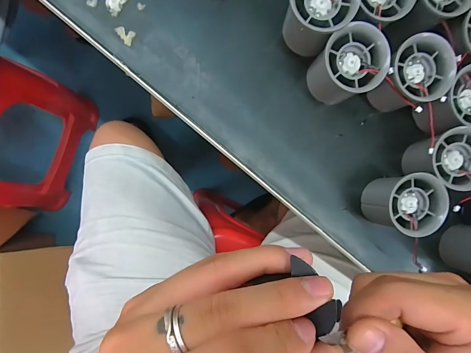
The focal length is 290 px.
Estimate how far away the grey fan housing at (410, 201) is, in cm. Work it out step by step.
Endpoints: (360, 205), (449, 205)
True size ≈ 8.7 cm
Size in the image = 449 - 360 = 89 px
Depth = focal length * true size / size in the image = 290 * 8.7 / 89 = 28.3 cm
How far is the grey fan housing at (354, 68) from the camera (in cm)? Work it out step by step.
Endpoints: (308, 89), (387, 40)
True size ≈ 8.6 cm
Size in the image = sqrt((387 - 308)^2 + (89 - 40)^2) = 93 px
Depth = focal length * true size / size in the image = 290 * 8.6 / 93 = 26.8 cm
